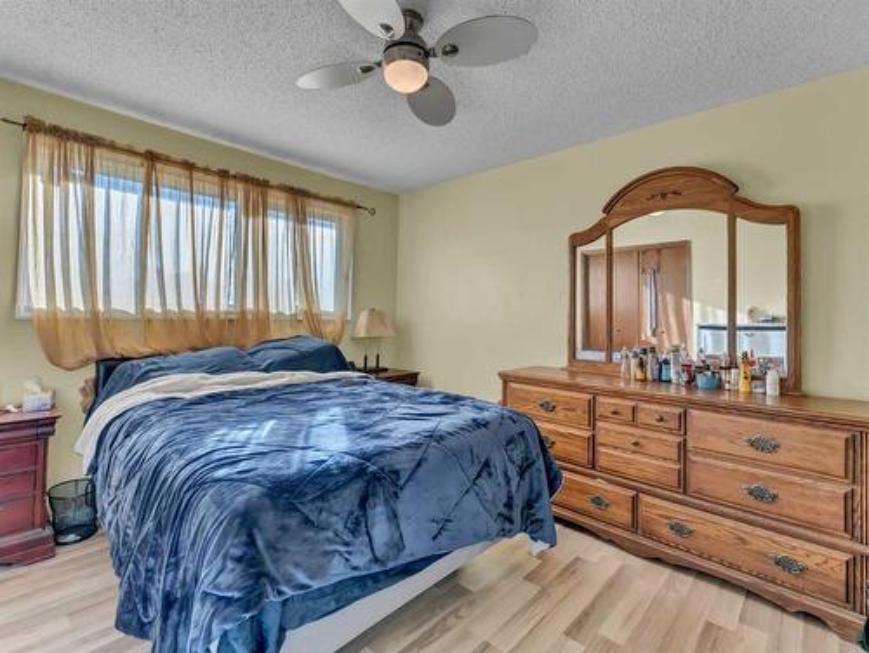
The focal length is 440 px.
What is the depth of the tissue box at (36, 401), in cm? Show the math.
Endpoints: (22, 402), (54, 400)
Actual span ≈ 17.4 cm
Apparent span = sqrt((54 - 22)^2 + (402 - 400)^2) = 32 px
Distance = focal length * actual span / apparent span = 440 * 17.4 / 32 = 239.2 cm
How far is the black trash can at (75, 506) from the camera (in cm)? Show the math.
Endpoints: (69, 479), (78, 542)
Actual span ≈ 36.3 cm
Apparent span = sqrt((78 - 69)^2 + (542 - 479)^2) = 64 px
Distance = focal length * actual span / apparent span = 440 * 36.3 / 64 = 249.6 cm
